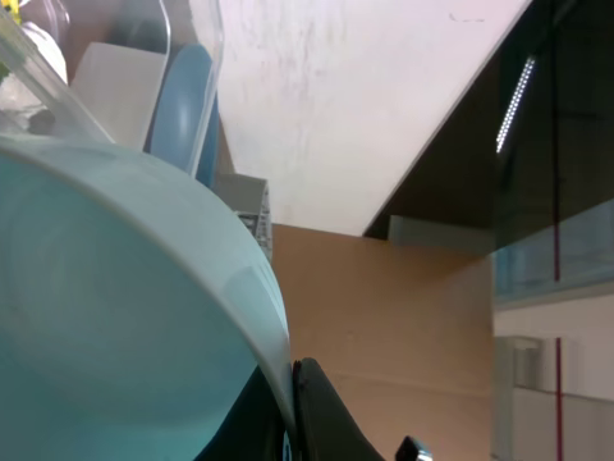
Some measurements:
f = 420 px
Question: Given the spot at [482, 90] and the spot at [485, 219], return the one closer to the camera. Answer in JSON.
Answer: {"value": "spot at [482, 90]"}

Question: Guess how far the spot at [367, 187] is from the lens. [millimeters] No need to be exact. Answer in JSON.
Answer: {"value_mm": 931}

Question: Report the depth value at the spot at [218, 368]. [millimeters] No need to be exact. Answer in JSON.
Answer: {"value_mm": 122}

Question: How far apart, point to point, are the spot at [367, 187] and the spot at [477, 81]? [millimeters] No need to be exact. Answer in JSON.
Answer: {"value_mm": 398}

